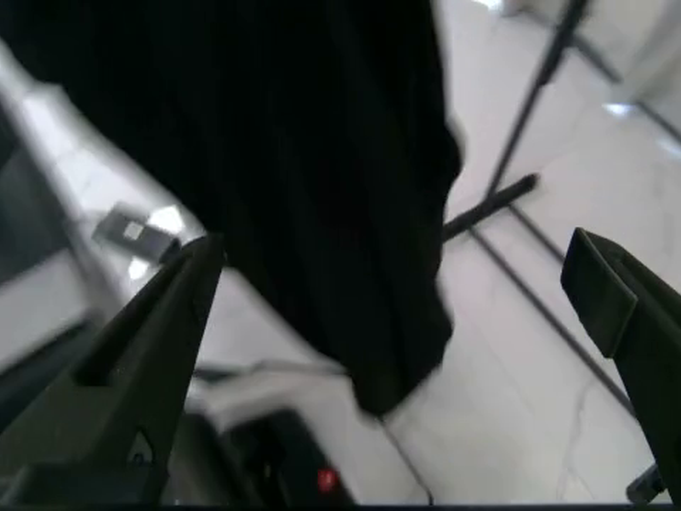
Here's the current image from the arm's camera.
Find the depth of the spot at (607, 90). (in centimeters) 145.3 centimetres.
distance from the spot at (542, 491) to the spot at (579, 98)? (in centimeters) 118.1 centimetres.
how far away is the spot at (558, 320) from the camera in this shot
(in centimeters) 110.5 centimetres.
